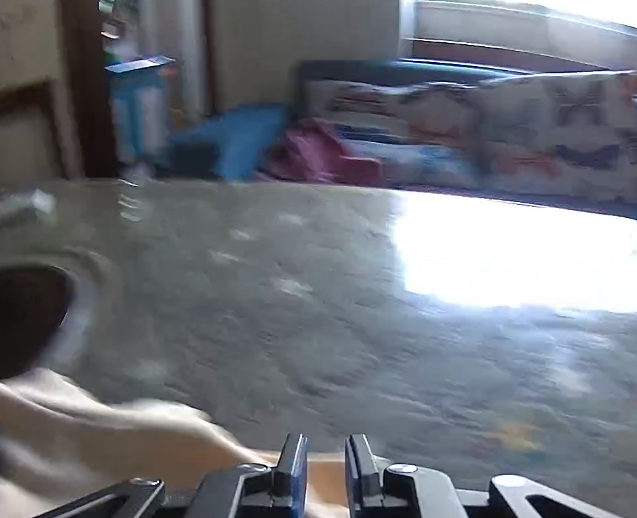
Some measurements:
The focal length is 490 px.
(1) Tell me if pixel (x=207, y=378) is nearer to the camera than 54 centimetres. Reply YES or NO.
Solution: YES.
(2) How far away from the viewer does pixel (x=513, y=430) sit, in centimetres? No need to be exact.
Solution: 22 centimetres.
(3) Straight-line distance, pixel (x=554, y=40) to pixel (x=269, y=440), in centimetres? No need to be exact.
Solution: 255 centimetres.
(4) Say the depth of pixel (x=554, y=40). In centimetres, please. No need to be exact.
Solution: 211 centimetres.
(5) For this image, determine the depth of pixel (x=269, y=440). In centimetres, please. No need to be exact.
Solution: 22 centimetres.
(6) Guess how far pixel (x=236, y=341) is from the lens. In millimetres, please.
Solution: 289 millimetres.
